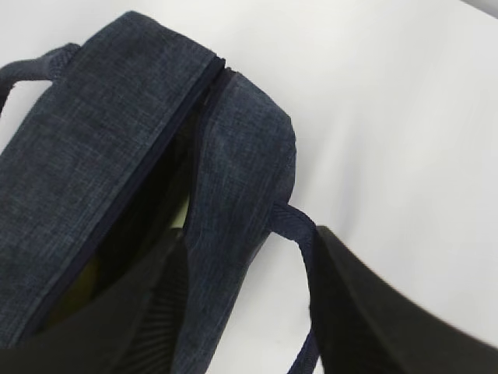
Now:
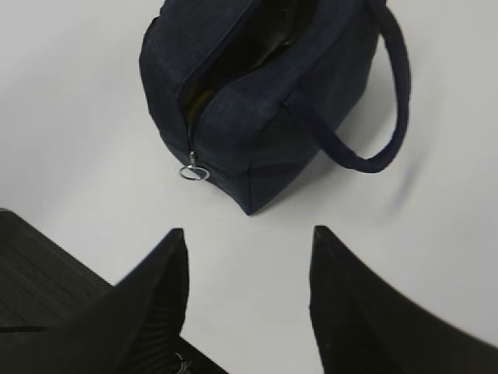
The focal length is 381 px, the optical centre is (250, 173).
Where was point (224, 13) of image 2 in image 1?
[13, 290]
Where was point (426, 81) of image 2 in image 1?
[339, 141]
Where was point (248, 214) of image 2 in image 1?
hidden
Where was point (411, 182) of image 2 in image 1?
hidden
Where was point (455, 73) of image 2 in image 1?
[373, 126]
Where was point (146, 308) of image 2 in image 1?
on the gripper
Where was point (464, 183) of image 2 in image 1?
[382, 275]
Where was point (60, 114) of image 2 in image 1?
out of view
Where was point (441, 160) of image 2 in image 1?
[358, 248]
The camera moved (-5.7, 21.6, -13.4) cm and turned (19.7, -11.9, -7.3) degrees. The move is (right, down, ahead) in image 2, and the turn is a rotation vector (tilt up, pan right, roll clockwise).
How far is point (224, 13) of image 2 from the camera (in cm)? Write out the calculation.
Match in image 1: (13, 290)
Lens distortion: small
Corrected for the turn = (13, 290) rotated by (-19.7, 11.9, 7.3) degrees = (63, 402)
Disparity in y = 402 - 13 = 389 px
Pixels from centre = 402 - 173 = 229 px
Depth = (focal length * move down - pixels from centre * move ahead) / disparity = (381 * 21.6 - 229 * (-13.4)) / 389 = (8229.6 - (-3068.6)) / 389 = 11298.2 / 389 = 29.0 cm
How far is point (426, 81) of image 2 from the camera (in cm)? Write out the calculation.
Match in image 1: (339, 141)
Lens distortion: small
Corrected for the turn = (339, 141) rotated by (-19.7, 11.9, 7.3) degrees = (429, 296)
Disparity in y = 296 - 81 = 215 px
Pixels from centre = 296 - 173 = 123 px
Depth = (focal length * move down - pixels from centre * move ahead) / disparity = (381 * 21.6 - 123 * (-13.4)) / 215 = (8229.6 - (-1648.2)) / 215 = 9877.8 / 215 = 45.9 cm
